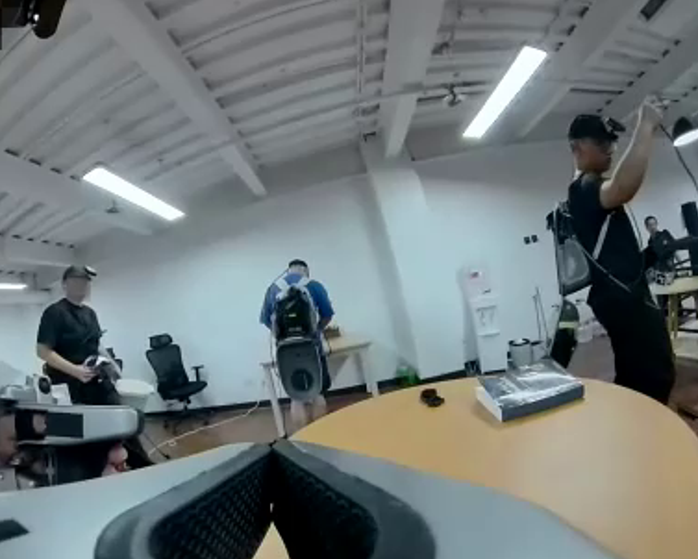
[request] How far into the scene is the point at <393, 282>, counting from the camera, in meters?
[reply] 3.41m.
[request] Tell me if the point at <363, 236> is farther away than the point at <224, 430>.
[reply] Yes.
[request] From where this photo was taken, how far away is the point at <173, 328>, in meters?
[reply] 3.22m.
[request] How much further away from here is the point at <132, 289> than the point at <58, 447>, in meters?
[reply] 3.09m.
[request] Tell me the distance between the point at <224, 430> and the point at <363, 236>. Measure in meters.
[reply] 2.79m.
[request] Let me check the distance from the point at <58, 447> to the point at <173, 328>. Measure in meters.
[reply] 3.78m.
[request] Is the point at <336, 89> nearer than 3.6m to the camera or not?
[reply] Yes.
